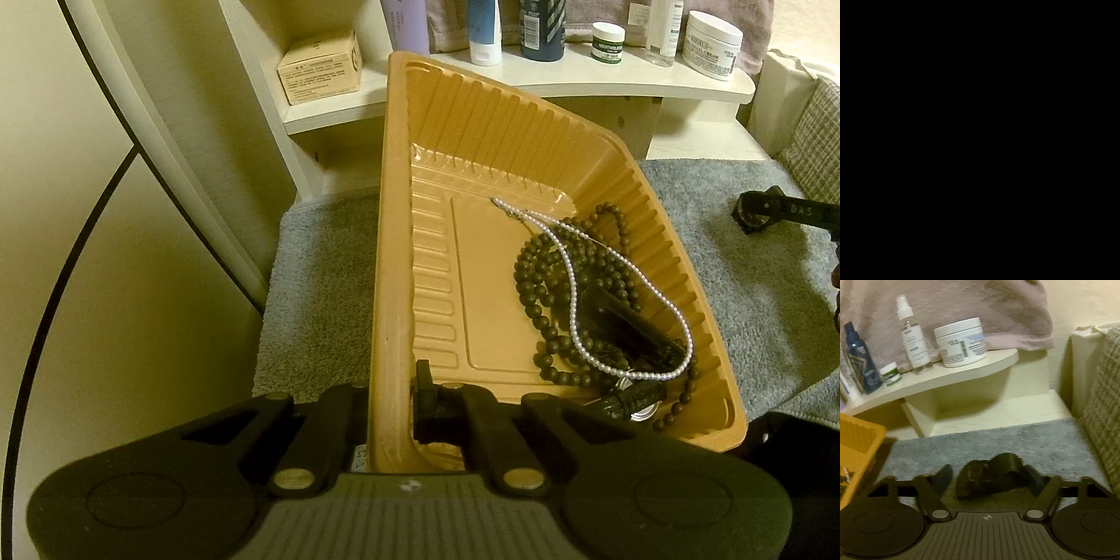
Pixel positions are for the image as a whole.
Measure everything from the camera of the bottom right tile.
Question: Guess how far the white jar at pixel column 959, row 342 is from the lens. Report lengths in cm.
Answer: Approximately 17.8 cm.

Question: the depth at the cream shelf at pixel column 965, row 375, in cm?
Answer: I'd say 18.1 cm.

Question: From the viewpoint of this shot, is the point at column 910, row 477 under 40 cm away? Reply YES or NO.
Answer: YES

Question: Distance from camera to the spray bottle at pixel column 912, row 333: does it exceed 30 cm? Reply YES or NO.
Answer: NO

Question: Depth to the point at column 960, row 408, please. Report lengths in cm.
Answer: 31.0 cm or so.

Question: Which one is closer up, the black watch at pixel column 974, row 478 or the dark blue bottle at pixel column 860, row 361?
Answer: The black watch, by the look of it.

